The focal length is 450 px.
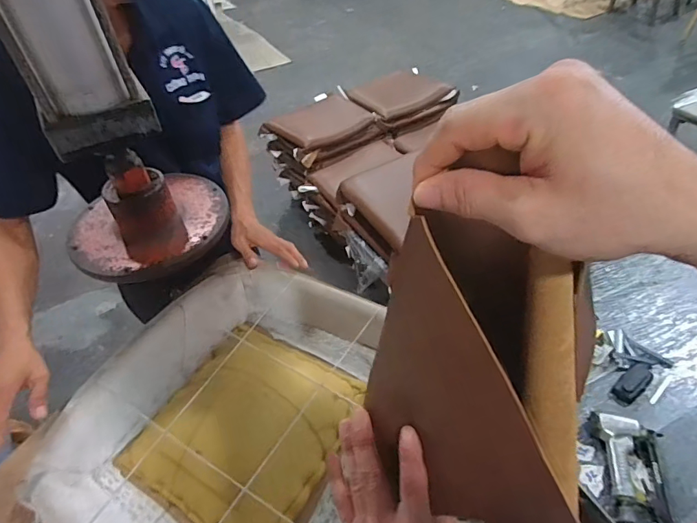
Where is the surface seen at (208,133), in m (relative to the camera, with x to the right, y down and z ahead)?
(-0.272, -0.250, 0.884)

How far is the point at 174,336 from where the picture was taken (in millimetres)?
844

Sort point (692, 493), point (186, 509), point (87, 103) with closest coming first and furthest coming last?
point (87, 103) < point (186, 509) < point (692, 493)

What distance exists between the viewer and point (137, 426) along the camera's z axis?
30.75 inches

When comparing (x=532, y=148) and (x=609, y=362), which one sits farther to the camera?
(x=609, y=362)

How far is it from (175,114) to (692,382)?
1260mm

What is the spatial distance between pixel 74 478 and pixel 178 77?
2.199 ft

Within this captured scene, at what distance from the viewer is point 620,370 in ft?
3.545

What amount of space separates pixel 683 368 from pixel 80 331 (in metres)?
2.392

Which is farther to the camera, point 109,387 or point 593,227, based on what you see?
point 109,387

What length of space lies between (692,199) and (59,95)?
0.377m

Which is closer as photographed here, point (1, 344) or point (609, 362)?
point (1, 344)

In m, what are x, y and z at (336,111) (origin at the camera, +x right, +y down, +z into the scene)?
(-0.066, -0.800, 2.418)

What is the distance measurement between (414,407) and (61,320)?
2.307 meters

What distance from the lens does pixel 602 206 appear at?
197 millimetres

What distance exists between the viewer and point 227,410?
29.15 inches

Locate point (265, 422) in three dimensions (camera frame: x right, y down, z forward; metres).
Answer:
(-0.134, 0.259, 0.730)

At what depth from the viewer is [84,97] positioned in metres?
0.319

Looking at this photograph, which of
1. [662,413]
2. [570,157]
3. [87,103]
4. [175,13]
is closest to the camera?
[570,157]

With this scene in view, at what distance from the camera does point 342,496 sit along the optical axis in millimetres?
422

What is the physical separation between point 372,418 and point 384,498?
65 millimetres

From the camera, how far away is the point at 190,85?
2.649ft

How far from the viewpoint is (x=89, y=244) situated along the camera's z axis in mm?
412
